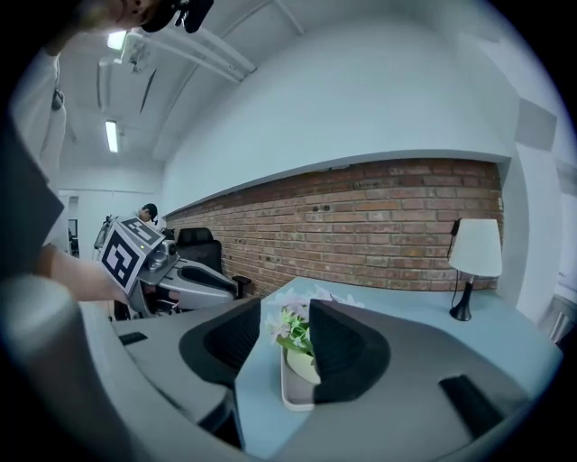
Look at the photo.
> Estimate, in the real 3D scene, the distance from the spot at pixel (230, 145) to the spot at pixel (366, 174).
111.9 cm
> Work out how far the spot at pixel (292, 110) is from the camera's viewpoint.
69.8 cm
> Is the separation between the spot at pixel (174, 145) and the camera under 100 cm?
No
